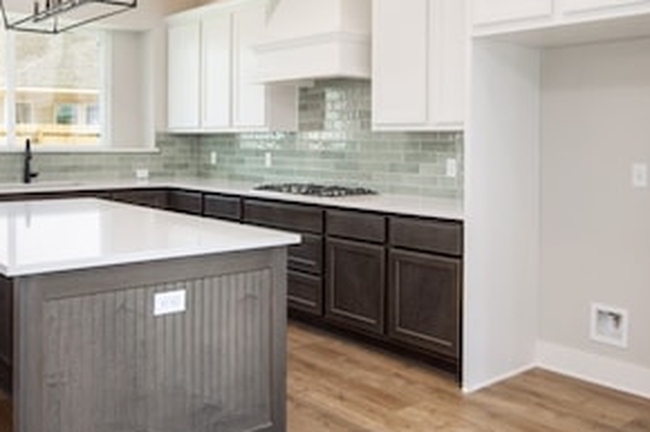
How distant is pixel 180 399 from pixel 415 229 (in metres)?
1.87

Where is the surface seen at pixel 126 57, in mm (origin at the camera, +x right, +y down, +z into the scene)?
(-1858, -1486, 6963)

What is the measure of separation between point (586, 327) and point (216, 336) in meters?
2.24

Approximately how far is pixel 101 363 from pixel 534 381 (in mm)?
2455

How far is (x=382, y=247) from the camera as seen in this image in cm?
431

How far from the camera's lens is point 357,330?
15.0 ft

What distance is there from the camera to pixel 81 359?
2.38 metres

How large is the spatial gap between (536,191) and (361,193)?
53.5 inches

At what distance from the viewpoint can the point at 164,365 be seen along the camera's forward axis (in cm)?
259

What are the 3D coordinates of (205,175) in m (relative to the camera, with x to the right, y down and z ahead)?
(-1.17, -0.39, 7.25)

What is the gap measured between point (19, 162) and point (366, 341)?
3.51m

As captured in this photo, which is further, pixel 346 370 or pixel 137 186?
pixel 137 186

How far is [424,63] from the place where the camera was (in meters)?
4.28

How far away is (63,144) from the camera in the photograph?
6.60 metres

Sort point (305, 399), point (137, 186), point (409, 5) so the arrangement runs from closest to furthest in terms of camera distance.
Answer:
1. point (305, 399)
2. point (409, 5)
3. point (137, 186)

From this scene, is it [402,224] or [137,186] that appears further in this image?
[137,186]

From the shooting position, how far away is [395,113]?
175 inches

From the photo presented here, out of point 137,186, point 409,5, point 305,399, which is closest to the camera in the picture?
point 305,399

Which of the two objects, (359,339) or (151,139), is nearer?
(359,339)

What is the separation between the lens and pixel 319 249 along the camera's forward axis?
479 centimetres

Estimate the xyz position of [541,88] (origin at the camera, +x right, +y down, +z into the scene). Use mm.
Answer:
(1187, -701, 4134)

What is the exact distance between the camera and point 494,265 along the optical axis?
3.91 meters

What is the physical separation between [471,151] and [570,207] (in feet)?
2.34
